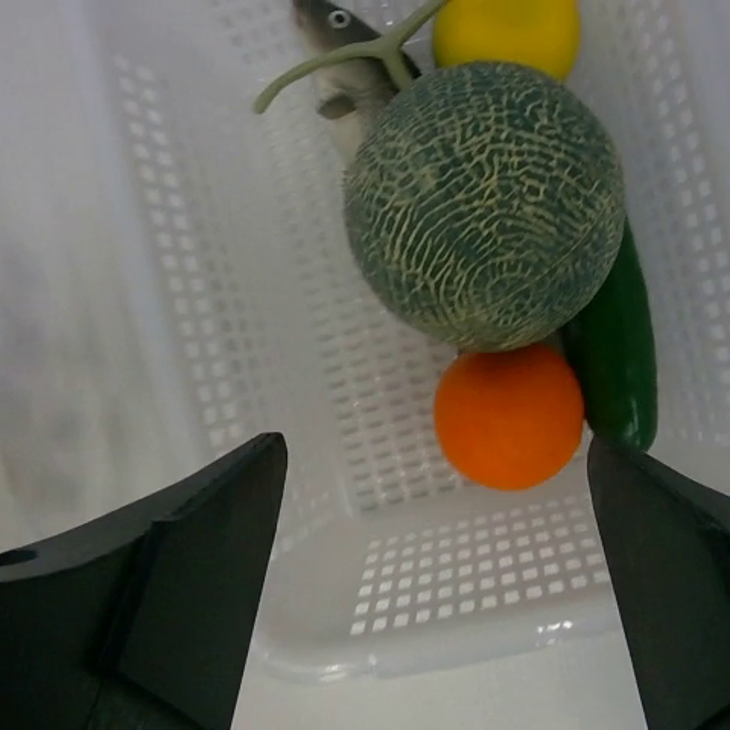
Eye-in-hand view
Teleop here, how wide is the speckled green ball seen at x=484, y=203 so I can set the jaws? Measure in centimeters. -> 10.7
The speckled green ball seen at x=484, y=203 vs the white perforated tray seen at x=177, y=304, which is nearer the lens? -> speckled green ball
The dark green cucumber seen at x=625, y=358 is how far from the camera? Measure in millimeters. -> 291
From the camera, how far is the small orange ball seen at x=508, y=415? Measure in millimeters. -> 268
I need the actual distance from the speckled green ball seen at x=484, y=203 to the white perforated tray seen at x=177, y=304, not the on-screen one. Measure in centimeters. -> 15.1
